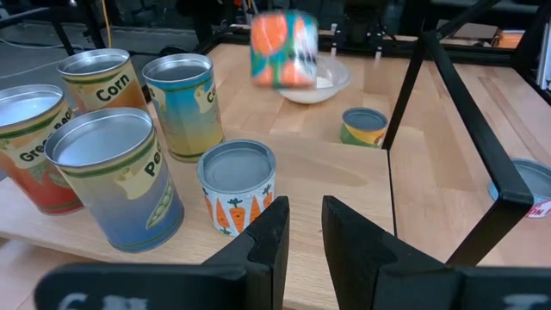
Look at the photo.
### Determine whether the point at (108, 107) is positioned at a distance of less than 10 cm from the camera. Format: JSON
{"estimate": false}

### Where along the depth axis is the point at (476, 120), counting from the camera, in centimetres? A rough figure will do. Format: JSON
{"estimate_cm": 13}

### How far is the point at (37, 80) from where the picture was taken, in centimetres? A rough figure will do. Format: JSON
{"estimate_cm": 248}

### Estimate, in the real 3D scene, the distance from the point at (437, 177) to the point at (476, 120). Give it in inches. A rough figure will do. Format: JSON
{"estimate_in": 10}

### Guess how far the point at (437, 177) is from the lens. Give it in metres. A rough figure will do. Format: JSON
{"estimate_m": 0.36}

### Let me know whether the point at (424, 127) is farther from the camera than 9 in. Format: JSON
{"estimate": true}

